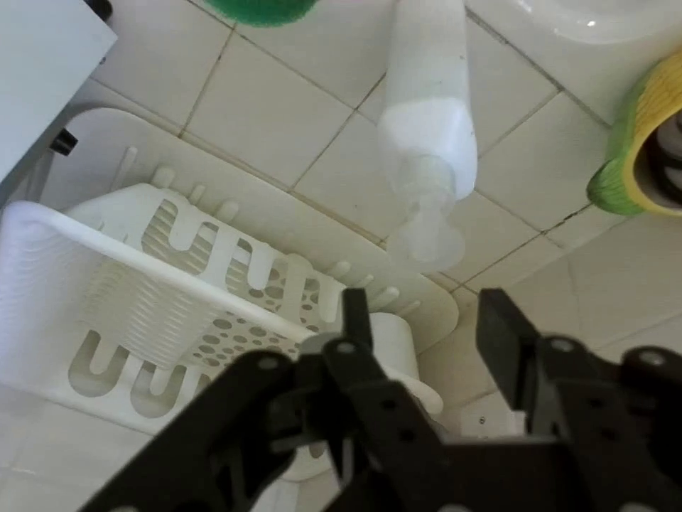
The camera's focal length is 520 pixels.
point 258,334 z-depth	644mm
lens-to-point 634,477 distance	77mm
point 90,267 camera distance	536mm
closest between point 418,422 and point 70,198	point 418,422
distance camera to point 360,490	86mm
